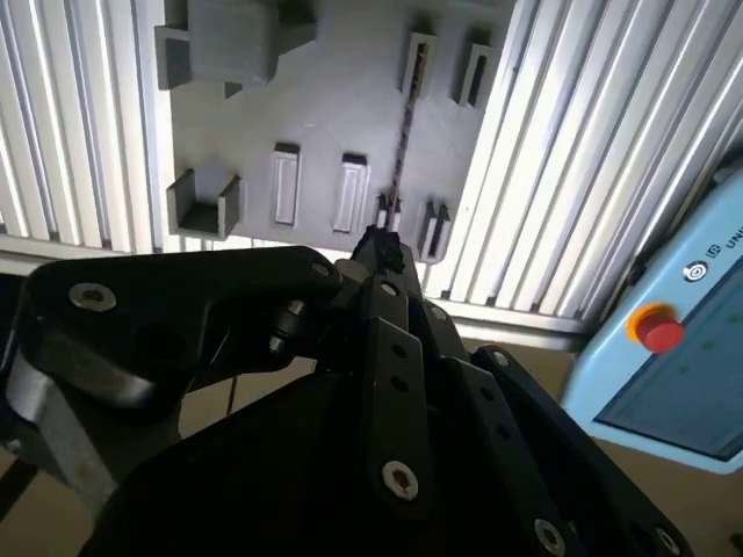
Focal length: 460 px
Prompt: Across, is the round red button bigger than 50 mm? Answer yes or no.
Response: No

